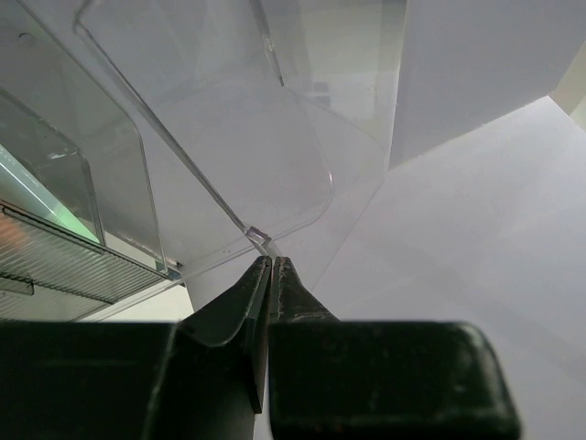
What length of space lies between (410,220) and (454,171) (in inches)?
5.73

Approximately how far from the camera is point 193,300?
82.9 centimetres

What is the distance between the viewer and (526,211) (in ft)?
2.35

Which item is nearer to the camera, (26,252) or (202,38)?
(26,252)

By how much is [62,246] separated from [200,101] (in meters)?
0.25

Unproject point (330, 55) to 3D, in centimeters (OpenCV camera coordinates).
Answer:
(5.4, -20.7, 44.2)

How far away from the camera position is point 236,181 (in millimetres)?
602

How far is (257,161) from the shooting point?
57.2 centimetres

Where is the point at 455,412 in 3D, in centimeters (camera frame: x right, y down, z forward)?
(1.4, 1.6, 2.9)

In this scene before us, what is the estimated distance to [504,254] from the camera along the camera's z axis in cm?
70.0

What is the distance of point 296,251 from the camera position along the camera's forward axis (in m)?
0.81

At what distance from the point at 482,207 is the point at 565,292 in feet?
0.69

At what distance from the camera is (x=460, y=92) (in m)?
0.64

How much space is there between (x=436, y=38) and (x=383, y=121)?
0.14 m

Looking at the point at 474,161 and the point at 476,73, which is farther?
the point at 474,161

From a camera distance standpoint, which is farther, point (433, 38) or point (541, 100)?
point (541, 100)

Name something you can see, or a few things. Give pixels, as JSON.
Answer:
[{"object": "clear drawer", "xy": [230, 137]}]

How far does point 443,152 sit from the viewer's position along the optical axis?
2.621 ft
